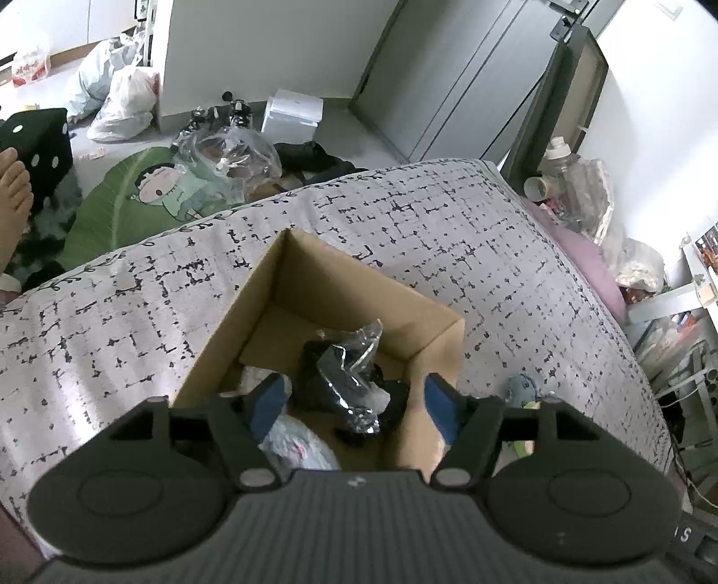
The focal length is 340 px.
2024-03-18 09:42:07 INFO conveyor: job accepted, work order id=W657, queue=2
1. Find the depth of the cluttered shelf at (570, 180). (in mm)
634 millimetres or so.
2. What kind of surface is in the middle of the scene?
It is a white surface covered in a dark, cracked-looking pattern.
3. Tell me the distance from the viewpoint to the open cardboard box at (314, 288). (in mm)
262 millimetres or so.
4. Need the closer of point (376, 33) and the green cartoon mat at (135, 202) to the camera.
The green cartoon mat at (135, 202), by the look of it.
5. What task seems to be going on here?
Packing or unpacking a box
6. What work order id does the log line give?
The work order id is W657.
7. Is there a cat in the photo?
No, there isn't.
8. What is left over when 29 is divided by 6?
5 is left over
